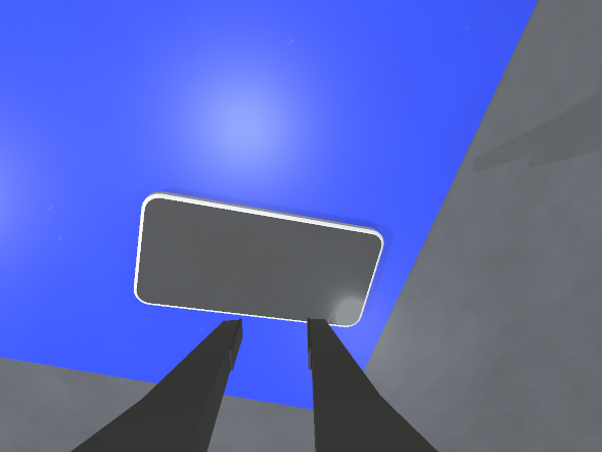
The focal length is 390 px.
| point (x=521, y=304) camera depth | 29.1 cm |
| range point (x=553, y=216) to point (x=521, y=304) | 6.9 cm |
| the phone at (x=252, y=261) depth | 23.7 cm |
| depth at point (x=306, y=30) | 20.7 cm |
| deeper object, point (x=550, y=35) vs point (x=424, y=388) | point (x=424, y=388) |
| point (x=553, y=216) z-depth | 27.0 cm |
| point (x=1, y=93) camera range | 19.6 cm |
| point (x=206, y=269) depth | 23.4 cm |
